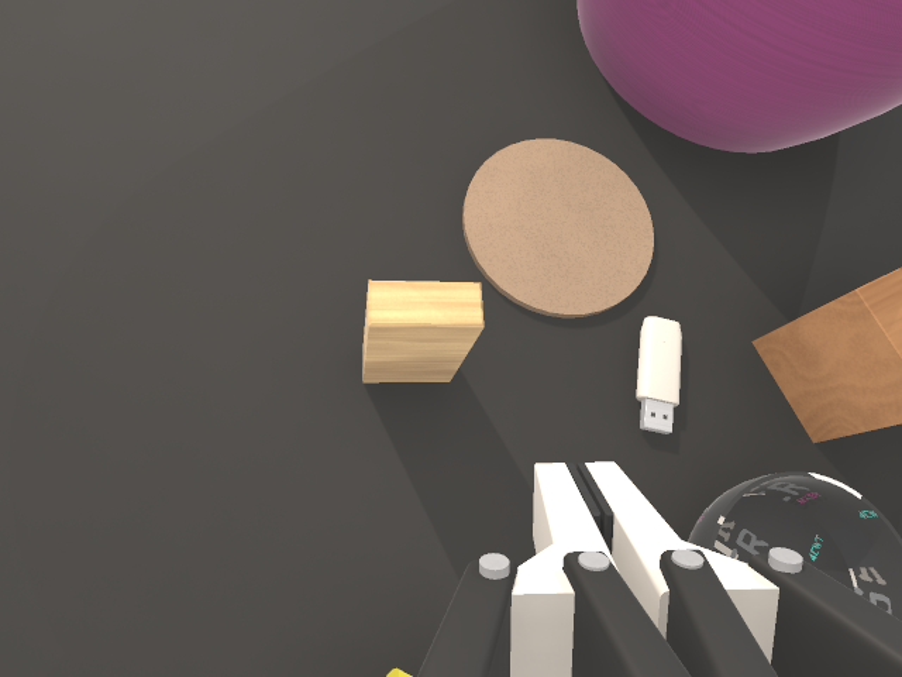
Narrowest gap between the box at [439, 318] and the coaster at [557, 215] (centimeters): 3 centimeters
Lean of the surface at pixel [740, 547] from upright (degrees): 90°
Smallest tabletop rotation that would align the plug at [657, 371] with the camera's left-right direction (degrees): 80°
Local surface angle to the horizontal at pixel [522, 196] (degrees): 0°
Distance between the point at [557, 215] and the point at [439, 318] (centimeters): 12 centimeters
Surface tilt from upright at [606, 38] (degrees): 18°
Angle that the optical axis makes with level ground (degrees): 69°
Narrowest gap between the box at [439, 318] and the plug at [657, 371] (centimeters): 8 centimeters
